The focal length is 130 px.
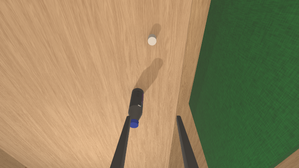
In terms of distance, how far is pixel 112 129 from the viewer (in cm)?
70.3

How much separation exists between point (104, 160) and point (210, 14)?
1.33 m

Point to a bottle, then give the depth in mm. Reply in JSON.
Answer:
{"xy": [136, 107], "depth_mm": 449}

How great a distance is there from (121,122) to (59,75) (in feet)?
1.14

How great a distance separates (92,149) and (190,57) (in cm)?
111.3

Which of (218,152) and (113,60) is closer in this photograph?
(113,60)

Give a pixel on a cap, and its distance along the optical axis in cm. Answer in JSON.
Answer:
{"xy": [152, 39], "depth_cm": 38.5}

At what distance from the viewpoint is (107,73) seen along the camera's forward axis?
0.49 m

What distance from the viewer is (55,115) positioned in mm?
640

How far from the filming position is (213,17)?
0.97 m

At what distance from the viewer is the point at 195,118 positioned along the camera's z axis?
141.2cm

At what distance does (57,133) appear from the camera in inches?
28.81

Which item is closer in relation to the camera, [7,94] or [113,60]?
[113,60]

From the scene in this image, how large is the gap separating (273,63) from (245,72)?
0.15 metres

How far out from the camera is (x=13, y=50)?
1.449 feet

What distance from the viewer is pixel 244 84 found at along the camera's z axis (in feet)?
2.13

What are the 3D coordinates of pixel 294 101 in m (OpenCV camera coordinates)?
(0.459, 0.056, 0.422)

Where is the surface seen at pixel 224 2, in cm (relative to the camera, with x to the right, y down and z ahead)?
(46.4, -50.1, 82.1)

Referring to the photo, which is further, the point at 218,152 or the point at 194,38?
the point at 194,38
